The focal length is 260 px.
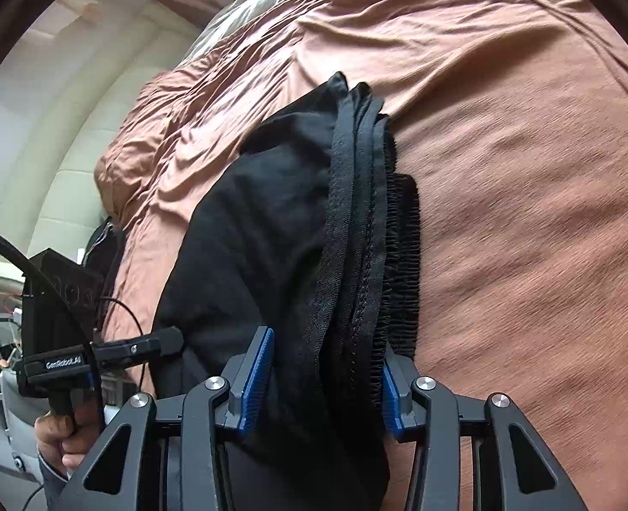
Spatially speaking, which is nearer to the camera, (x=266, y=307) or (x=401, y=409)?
(x=401, y=409)

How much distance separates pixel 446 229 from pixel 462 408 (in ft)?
0.342

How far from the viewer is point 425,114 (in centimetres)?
17.6

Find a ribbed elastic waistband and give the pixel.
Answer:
[403, 269]

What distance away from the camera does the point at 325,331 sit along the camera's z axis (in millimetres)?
104

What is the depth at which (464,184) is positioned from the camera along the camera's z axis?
144 millimetres

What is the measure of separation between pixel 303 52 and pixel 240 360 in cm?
44.4

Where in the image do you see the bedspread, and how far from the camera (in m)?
(536, 235), 0.108 m

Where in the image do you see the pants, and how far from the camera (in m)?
(271, 244), 0.147 m

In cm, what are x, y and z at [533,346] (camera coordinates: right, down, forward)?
(10.5, 4.2, 9.3)

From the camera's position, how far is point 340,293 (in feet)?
0.351

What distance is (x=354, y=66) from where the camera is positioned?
254mm

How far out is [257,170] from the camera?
17.0 cm

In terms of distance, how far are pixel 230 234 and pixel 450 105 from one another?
0.603ft

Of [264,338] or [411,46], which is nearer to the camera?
[264,338]

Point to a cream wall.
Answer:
(66, 128)

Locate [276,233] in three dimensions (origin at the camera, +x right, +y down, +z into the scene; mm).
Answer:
(-20, -12, 147)

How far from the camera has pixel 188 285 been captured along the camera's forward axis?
0.174 metres

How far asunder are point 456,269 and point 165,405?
146 millimetres

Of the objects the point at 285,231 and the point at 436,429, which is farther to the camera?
the point at 285,231

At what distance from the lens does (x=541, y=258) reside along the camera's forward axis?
0.341 feet
